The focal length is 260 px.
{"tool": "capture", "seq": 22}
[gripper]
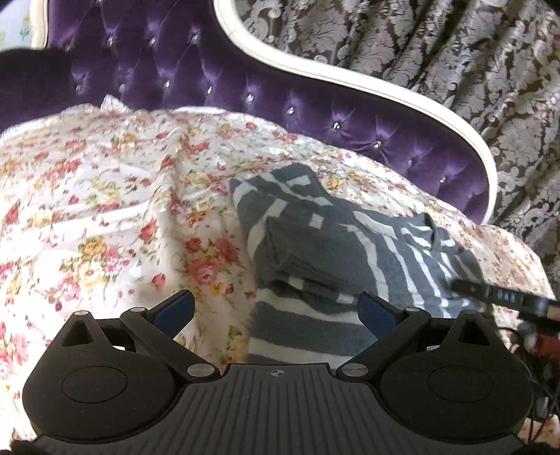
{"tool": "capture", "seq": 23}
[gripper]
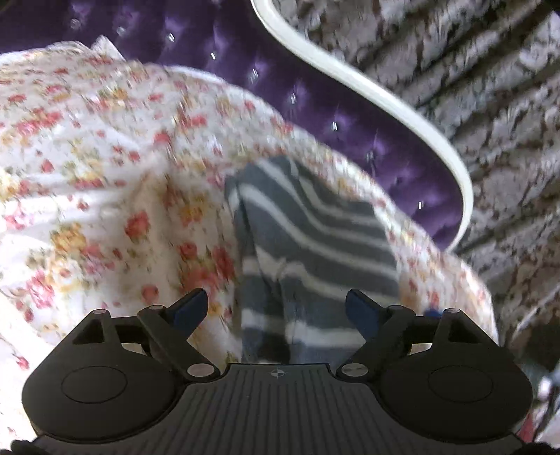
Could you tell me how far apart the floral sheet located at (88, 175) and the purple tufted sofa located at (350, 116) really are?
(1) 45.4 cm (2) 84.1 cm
1
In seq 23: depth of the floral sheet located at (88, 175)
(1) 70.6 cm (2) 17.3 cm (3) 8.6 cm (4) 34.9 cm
2
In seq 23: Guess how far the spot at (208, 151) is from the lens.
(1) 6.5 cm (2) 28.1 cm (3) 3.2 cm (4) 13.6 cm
2
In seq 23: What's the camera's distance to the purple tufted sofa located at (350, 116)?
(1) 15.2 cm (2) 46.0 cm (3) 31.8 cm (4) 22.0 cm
2
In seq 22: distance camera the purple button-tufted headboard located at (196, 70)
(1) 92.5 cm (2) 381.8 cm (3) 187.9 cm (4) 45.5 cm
4
